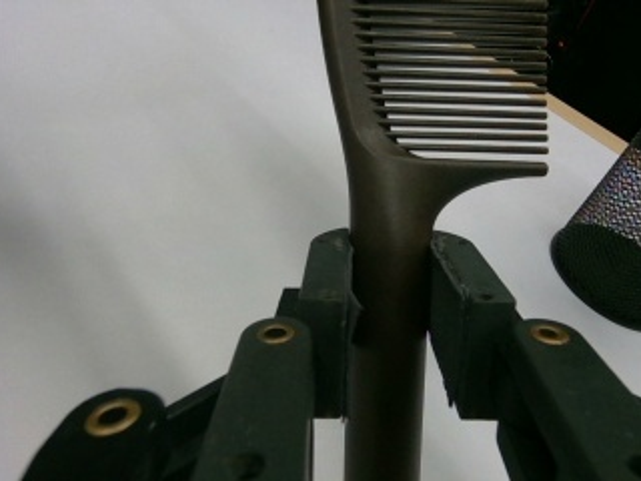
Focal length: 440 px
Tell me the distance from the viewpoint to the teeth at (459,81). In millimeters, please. 83 mm
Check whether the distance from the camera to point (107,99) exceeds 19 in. No
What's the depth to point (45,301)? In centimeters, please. 18.4 cm
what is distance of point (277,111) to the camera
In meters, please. 0.319 m
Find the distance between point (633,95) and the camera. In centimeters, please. 137.4 cm
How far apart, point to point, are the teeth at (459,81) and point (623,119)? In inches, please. 68.0 in
